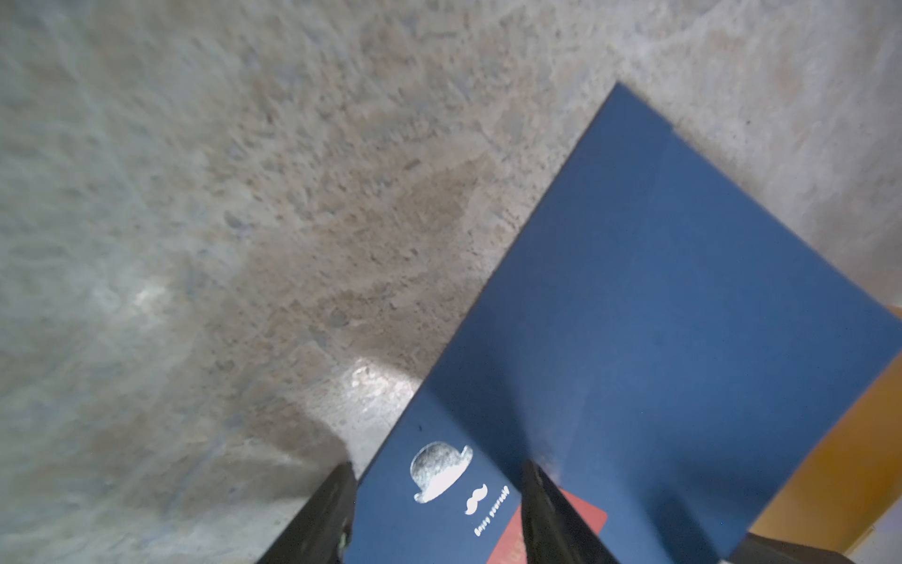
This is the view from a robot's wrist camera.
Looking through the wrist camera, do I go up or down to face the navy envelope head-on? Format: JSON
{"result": "up"}

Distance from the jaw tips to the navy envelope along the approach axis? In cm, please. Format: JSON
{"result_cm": 2.2}

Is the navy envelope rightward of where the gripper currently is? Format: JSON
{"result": true}

